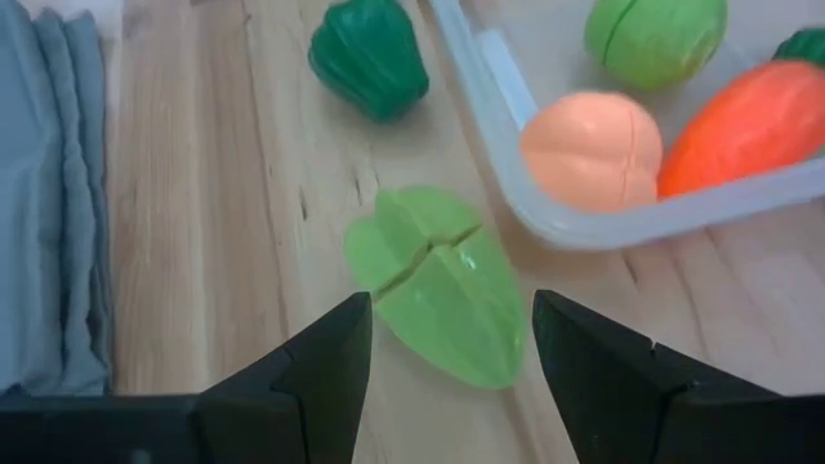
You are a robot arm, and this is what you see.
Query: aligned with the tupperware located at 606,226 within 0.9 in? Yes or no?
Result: no
